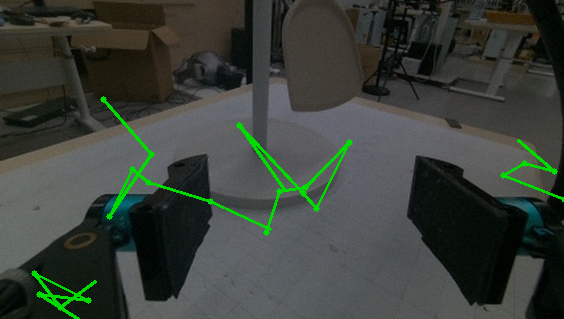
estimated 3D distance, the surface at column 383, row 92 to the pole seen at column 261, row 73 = 288.3 centimetres
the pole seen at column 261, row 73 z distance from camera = 31.5 centimetres
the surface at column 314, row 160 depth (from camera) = 36.3 centimetres
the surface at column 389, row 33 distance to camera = 330.3 centimetres
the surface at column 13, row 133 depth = 160.4 centimetres
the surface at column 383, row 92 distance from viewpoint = 292.8 centimetres
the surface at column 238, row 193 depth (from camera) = 29.2 centimetres
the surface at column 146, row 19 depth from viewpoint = 201.6 centimetres
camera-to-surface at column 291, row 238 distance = 25.9 centimetres
